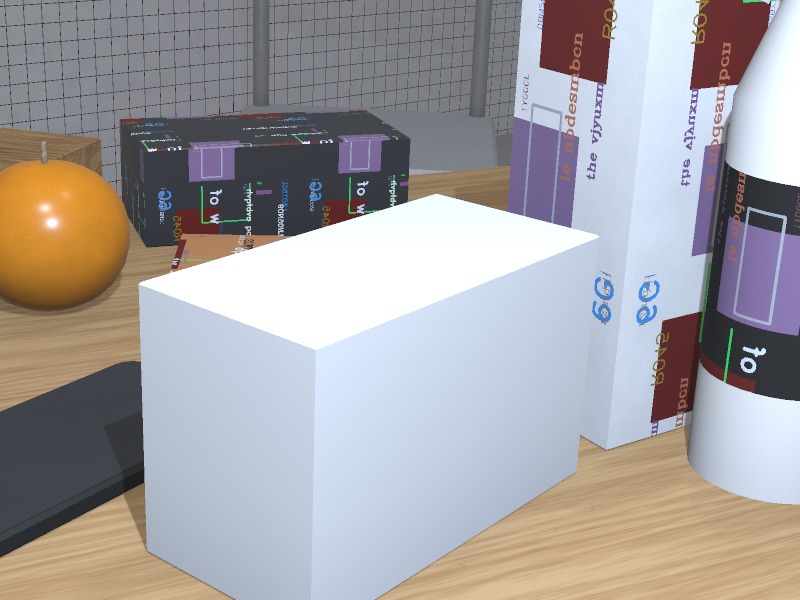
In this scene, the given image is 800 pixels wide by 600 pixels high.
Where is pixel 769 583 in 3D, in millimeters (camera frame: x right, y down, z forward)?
(117, 90, 412)

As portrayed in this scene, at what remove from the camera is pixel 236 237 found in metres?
0.686

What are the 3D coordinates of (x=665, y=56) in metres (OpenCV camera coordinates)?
(0.091, -0.084, 0.447)

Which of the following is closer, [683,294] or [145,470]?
[145,470]

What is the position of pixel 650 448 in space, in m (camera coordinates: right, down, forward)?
(0.096, 0.057, 0.498)

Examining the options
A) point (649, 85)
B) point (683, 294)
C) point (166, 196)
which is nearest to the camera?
point (649, 85)

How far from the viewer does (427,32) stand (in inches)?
151.58

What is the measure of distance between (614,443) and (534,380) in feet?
0.248

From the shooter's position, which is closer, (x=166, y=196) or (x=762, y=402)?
(x=762, y=402)

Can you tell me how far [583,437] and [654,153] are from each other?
11.6 cm

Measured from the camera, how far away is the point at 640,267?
1.552ft

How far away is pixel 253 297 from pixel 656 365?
18.7 centimetres

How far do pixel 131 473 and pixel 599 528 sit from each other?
16.1cm

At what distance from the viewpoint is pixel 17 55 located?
9.844ft

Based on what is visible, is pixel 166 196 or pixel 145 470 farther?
pixel 166 196

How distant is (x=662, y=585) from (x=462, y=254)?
0.122 meters

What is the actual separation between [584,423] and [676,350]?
4.5 cm

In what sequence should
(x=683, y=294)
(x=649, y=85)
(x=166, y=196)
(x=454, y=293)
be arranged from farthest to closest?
(x=166, y=196) → (x=683, y=294) → (x=649, y=85) → (x=454, y=293)

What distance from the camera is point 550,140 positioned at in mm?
491

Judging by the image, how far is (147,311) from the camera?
0.383 meters

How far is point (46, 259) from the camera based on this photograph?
57.1 centimetres

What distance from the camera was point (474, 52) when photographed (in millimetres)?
2232

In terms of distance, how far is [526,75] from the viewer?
1.629ft
